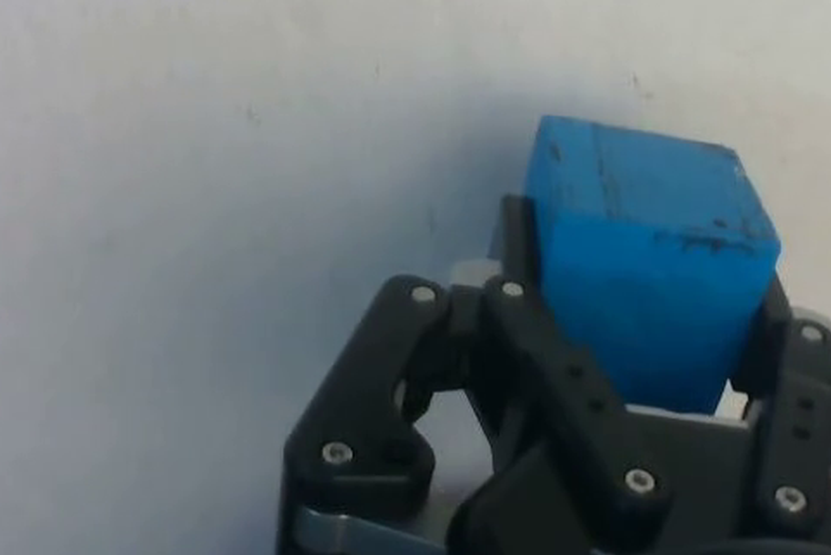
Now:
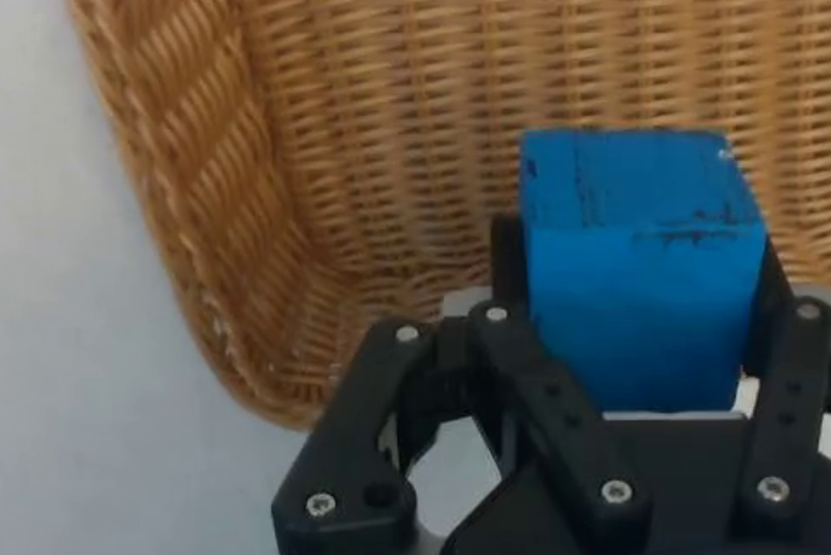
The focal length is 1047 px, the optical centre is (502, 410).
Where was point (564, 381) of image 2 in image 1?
moved
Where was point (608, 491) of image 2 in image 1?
moved
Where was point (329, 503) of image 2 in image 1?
moved
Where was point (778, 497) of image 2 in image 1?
moved
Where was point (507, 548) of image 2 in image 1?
moved
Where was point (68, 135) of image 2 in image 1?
out of view
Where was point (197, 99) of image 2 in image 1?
out of view
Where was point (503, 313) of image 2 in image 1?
moved
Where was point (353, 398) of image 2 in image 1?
moved
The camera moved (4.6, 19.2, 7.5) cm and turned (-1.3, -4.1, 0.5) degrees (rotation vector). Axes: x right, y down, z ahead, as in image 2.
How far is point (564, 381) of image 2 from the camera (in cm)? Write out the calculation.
Same point in image 1: it moved, so can't triangulate
Depth ≈ 16.0 cm
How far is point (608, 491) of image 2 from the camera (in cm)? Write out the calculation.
Same point in image 1: it moved, so can't triangulate
Depth ≈ 13.6 cm
